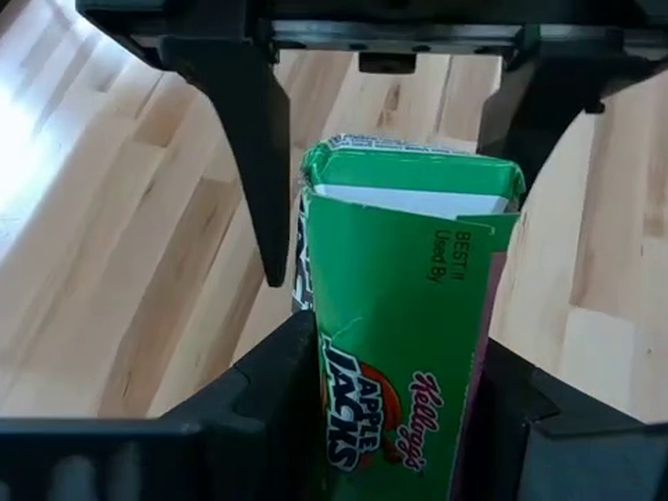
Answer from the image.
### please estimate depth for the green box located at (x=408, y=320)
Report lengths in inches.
2.6in

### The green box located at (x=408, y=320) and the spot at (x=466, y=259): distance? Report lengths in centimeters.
1.3cm

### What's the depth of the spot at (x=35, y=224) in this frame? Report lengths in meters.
0.391m

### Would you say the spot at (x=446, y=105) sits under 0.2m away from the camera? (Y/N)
N

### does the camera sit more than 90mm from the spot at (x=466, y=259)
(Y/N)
N

